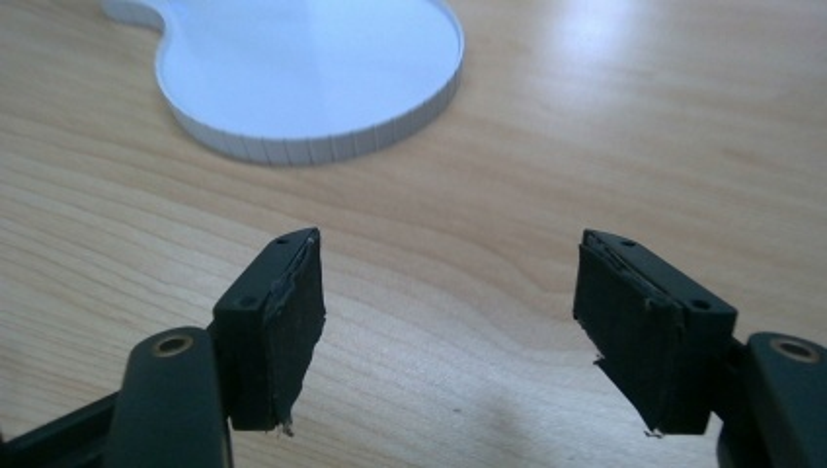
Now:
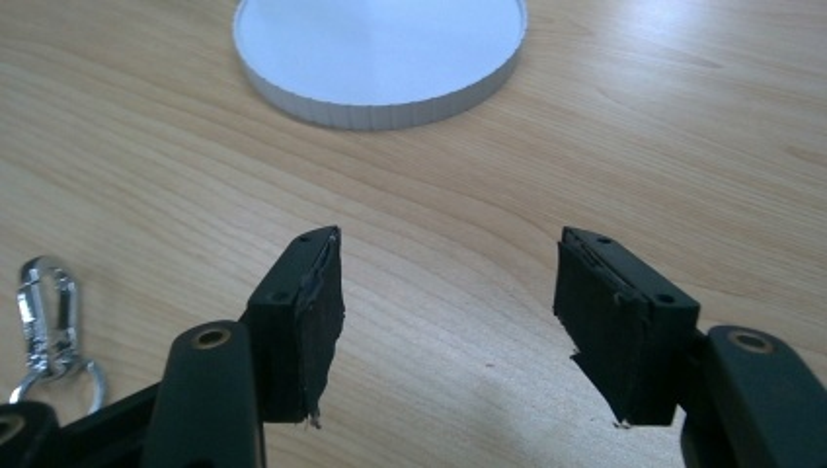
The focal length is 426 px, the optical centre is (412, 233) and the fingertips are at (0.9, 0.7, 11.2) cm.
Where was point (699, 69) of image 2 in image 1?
[633, 79]
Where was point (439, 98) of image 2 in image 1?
[382, 123]
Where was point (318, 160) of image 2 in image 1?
[256, 201]
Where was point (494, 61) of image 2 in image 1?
[435, 84]
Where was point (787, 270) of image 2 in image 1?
[743, 271]
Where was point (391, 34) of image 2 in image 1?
[330, 62]
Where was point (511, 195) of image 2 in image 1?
[465, 221]
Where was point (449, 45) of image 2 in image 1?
[388, 70]
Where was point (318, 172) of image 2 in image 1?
[257, 213]
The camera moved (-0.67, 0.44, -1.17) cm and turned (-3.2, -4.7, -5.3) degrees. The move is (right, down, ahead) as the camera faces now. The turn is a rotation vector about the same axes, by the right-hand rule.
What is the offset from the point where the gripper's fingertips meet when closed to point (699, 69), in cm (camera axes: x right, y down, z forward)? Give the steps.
Same point in image 1: (633, 79)
Lens distortion: small
Corrected for the turn = (633, 79) rotated by (3.2, 4.7, 5.3) degrees = (701, 68)
Parallax in x = 701 − 699 = 2 px, too small to triangulate
Depth by eye ≈ 23.6 cm
Right of the camera ≈ 16.1 cm
Down from the camera ≈ -9.2 cm
Offset = (right, down, depth) − fingertips = (16.1, -9.2, 23.6) − (0.9, 0.7, 11.2) = (15.2, -9.9, 12.4) cm
Would the fingertips close on that exact spot? no
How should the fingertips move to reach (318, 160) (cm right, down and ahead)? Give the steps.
Same point in image 1: (256, 201)
Lens distortion: small
Corrected for the turn = (256, 201) rotated by (3.2, 4.7, 5.3) degrees = (298, 166)
Parallax in x = 298 − 318 = -20 px
Pixels from centre = 298 − 412 = -114 px
Depth = (focal length × move right − pixels from centre × move ahead) / parallax = (426 × (-0.67) − (-114) × (-1.17)) / (-20) = (-285.42 − 133.38) / (-20) = -418.8 / (-20) = 20.9 cm
Right of the camera = (x − centre x) × depth / focal length = (318 − 412) × 20.9 / 426 = -4.6 cm
Down from the camera = (y − centre y) × depth / focal length = (160 − 233) × 20.9 / 426 = -3.6 cm
Offset = (right, down, depth) − fingertips = (-4.6, -3.6, 20.9) − (0.9, 0.7, 11.2) = (-5.5, -4.3, 9.7) cm
Would the fingertips close on that exact spot? no
